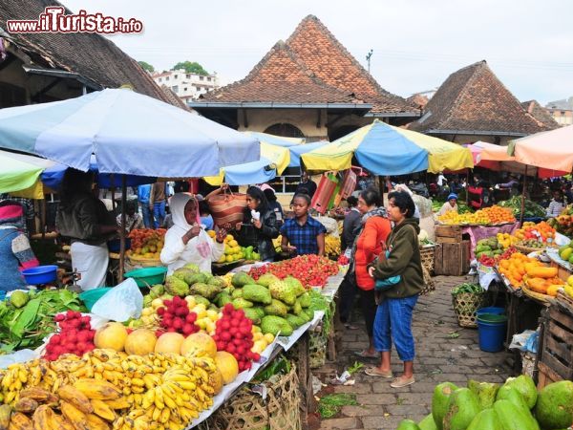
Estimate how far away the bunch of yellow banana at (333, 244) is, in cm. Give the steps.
Edges: (331, 235), (331, 257)
Actual size ≈ 38.8 cm
Size in pixels = 257 − 235 = 22 px
Focal length ≈ 500 px
Distance = focal length × actual size ÷ size in pixels = 500 × 38.8 ÷ 22 = 881.8 cm
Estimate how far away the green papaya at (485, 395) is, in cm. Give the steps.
Edges: (468, 386), (499, 386)
Actual size ≈ 13.5 cm
Size in pixels = 499 − 468 = 31 px
Distance = focal length × actual size ÷ size in pixels = 500 × 13.5 ÷ 31 = 217.7 cm
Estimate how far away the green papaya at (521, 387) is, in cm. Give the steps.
Edges: (507, 378), (534, 405)
Actual size ≈ 17.0 cm
Size in pixels = √((534 − 507)² + (405 − 378)²) = 38 px
Distance = focal length × actual size ÷ size in pixels = 500 × 17.0 ÷ 38 = 223.7 cm
